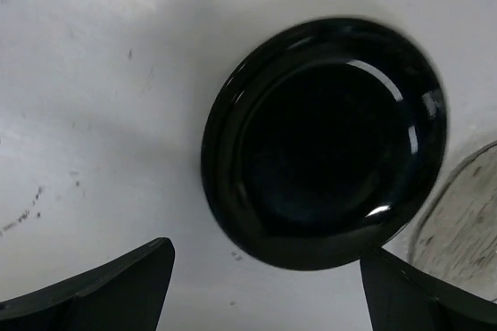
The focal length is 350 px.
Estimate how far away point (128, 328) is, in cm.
10.8
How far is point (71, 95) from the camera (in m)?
0.168
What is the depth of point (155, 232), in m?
0.211
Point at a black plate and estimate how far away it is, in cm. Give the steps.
Location: (324, 146)
Endpoints: (230, 237), (416, 50)
Size in pixels = sqrt((416 - 230)^2 + (237 - 50)^2) = 264 px
True size: about 14.7 cm
Depth = focal length * true size / size in pixels = 350 * 14.7 / 264 = 19.5 cm
